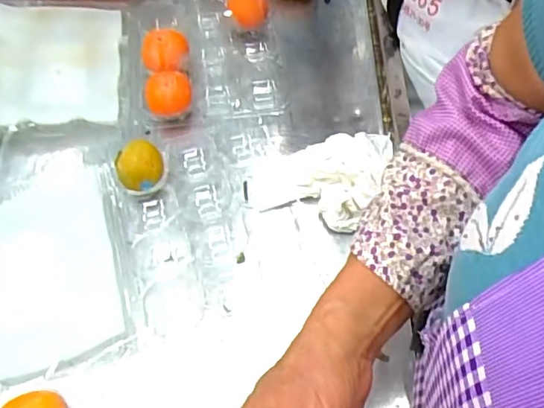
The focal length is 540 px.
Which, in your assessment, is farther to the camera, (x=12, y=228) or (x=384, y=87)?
(x=384, y=87)

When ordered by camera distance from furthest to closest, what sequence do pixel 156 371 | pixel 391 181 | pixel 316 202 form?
pixel 316 202 > pixel 156 371 > pixel 391 181

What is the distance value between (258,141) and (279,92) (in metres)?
0.080

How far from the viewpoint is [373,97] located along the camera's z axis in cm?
64.7

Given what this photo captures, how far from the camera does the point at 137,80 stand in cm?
64.6

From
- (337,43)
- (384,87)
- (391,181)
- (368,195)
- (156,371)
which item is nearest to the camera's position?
(391,181)

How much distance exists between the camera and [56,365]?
1.500 feet

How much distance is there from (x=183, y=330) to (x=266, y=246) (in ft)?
0.389

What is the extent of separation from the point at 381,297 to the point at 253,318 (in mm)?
182

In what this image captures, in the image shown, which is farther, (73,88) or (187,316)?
(73,88)

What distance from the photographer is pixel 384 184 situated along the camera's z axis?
0.365 m

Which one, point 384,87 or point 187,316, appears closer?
point 187,316

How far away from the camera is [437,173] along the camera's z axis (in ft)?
1.161

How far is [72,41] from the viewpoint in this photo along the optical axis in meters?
0.689

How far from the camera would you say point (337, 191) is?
53.9 centimetres

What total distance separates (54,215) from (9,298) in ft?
0.299

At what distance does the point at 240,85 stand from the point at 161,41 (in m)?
0.108

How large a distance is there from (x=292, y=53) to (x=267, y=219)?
25.1cm

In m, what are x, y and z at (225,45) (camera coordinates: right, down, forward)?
(-0.061, -0.206, 0.697)

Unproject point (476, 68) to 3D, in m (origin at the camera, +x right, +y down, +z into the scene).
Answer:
(0.136, -0.090, 0.358)

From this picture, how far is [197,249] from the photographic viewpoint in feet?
1.722

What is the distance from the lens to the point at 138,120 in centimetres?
61.2

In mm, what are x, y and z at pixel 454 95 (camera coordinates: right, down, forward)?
(124, -74, 364)
